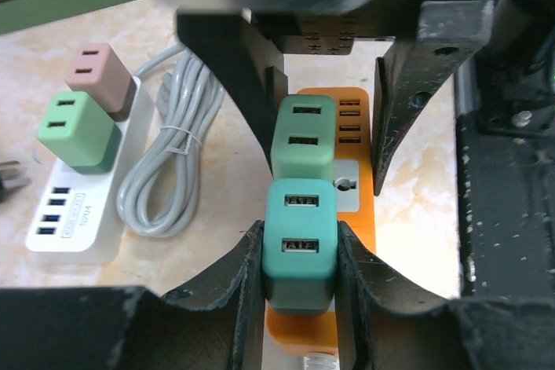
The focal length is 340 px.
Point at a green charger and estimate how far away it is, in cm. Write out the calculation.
Pixel: (79, 134)
Endpoints: (60, 158), (102, 109)
Size in the image = sqrt((102 - 60)^2 + (158 - 109)^2) = 65 px
True size ≈ 4.3 cm
Depth = focal length * true size / size in the image = 340 * 4.3 / 65 = 22.5 cm
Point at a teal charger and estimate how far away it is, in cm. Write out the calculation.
Pixel: (299, 254)
Endpoints: (263, 244), (336, 248)
Size in the image = sqrt((336 - 263)^2 + (248 - 244)^2) = 73 px
True size ≈ 2.5 cm
Depth = focal length * true size / size in the image = 340 * 2.5 / 73 = 11.6 cm
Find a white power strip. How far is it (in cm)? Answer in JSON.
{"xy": [77, 225], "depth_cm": 23.3}
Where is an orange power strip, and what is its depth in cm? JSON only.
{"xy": [304, 335], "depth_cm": 14.0}
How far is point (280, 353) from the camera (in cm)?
22.3
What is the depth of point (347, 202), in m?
0.173
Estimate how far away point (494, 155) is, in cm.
28.6
